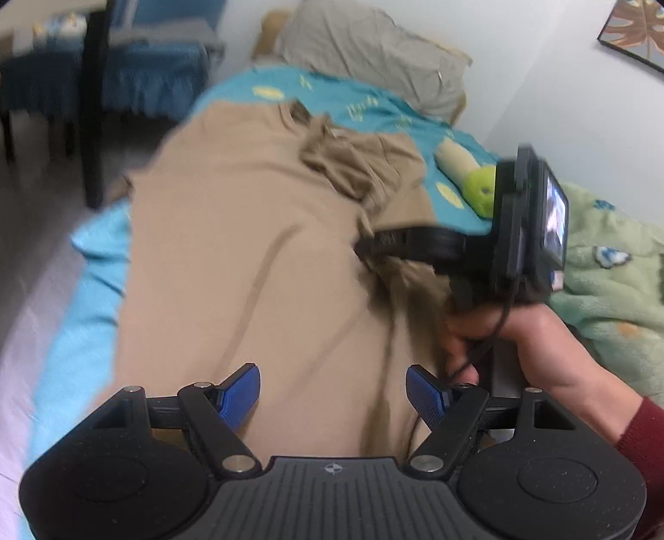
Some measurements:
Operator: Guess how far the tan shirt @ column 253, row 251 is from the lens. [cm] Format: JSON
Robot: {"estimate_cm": 25.4}
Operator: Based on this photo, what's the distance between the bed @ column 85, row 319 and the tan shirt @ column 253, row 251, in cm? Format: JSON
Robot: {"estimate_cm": 14.5}
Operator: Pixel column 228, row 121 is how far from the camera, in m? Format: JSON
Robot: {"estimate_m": 0.410}
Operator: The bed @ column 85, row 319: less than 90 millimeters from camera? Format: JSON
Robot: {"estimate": false}
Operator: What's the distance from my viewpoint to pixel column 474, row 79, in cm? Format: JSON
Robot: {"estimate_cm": 111.4}
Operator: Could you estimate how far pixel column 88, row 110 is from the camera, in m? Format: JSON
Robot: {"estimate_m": 0.525}
